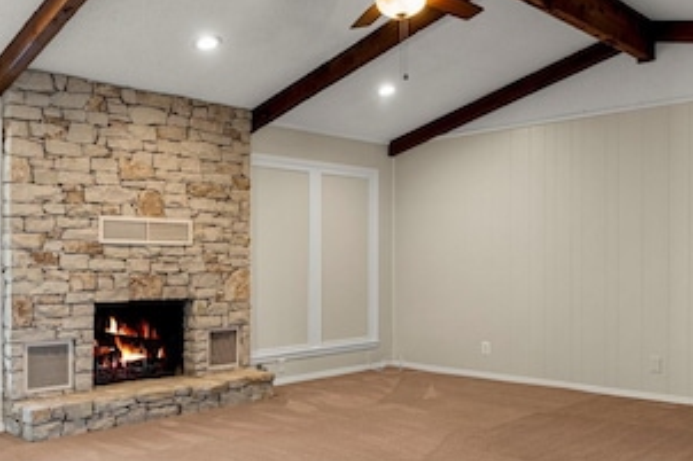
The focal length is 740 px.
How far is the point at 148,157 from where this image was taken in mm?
6206

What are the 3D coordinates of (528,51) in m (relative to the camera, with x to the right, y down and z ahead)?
(1.59, -1.56, 6.70)

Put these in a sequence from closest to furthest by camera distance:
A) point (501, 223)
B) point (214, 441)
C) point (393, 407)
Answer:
point (214, 441) < point (393, 407) < point (501, 223)

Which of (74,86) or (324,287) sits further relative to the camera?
(324,287)

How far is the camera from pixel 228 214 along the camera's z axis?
22.5ft

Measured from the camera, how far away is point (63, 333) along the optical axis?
220 inches

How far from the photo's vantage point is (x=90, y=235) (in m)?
5.81

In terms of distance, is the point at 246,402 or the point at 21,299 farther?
the point at 246,402

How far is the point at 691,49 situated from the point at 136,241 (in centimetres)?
489

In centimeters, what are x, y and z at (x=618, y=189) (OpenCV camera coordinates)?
(251, -37, 707)

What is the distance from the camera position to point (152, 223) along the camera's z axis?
6221 mm

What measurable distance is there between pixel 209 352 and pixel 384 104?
299 cm

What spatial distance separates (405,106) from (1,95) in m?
3.88

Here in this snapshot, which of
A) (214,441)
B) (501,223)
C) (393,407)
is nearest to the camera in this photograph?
(214,441)

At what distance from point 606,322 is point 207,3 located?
4615 mm

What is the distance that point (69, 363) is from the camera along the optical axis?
5.64m

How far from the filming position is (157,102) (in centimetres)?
627

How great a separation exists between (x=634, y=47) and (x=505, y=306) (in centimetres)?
286

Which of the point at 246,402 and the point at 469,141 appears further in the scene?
the point at 469,141

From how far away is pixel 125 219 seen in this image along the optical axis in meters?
6.03

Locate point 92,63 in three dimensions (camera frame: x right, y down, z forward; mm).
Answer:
(-1910, -1251, 5538)

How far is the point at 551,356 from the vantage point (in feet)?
24.3

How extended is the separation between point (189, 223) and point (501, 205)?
10.8ft
